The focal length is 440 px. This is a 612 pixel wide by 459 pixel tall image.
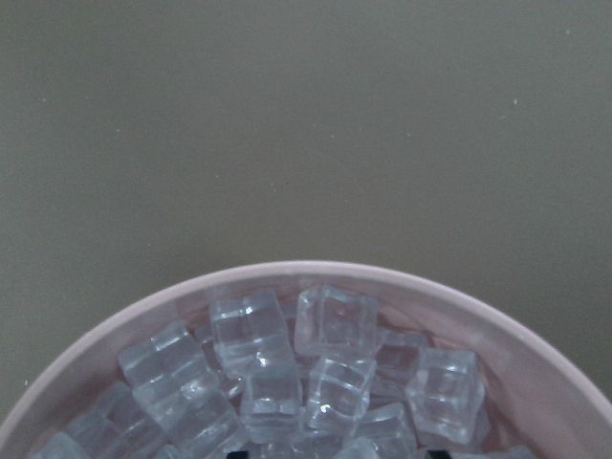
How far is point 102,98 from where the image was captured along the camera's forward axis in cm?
22.2

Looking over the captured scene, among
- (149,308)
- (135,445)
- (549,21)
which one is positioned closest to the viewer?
(149,308)

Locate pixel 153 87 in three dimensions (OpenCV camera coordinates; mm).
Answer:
(-76, -72, 221)

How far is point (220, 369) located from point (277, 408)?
0.94 inches

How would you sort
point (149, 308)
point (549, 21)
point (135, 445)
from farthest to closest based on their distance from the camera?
point (549, 21), point (135, 445), point (149, 308)

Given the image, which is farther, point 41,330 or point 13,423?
point 41,330

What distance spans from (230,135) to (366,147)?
0.066m

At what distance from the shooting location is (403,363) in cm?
14.7

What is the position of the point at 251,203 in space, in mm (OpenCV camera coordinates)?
(-27, -14, 216)

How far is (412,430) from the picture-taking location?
0.148 m

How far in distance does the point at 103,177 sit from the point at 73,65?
0.059m

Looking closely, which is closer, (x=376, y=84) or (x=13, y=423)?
(x=13, y=423)

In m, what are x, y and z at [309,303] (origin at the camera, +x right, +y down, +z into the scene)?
(0.001, 0.024, 0.149)

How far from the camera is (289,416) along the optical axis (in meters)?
0.153

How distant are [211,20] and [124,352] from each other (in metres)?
0.164

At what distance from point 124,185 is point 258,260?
7.7 centimetres

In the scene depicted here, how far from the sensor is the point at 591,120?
20.7cm

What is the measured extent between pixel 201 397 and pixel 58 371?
4.8 centimetres

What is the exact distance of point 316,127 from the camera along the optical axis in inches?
8.47

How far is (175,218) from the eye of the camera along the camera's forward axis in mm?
218

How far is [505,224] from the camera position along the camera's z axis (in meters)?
0.208

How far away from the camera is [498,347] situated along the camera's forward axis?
13.2 centimetres
